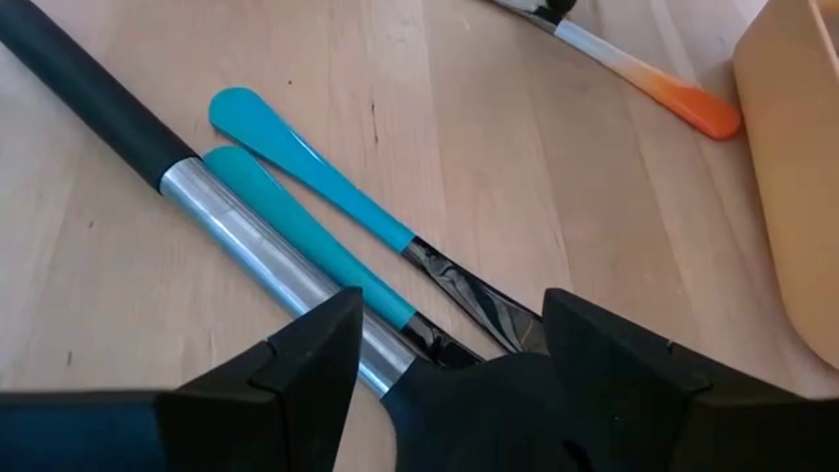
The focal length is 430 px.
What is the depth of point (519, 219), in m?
0.17
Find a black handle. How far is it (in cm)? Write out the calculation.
Location: (92, 92)
Endpoints: (71, 108), (106, 71)
Size in the image = √((106 - 71)² + (108 - 71)²) = 51 px
Physical size ≈ 1.9 cm
Distance = focal length · physical size / size in the image = 430 · 1.9 / 51 = 16.0 cm
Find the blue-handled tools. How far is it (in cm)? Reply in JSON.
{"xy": [329, 197], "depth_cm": 16.3}
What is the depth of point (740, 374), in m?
0.06
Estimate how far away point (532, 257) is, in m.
0.17
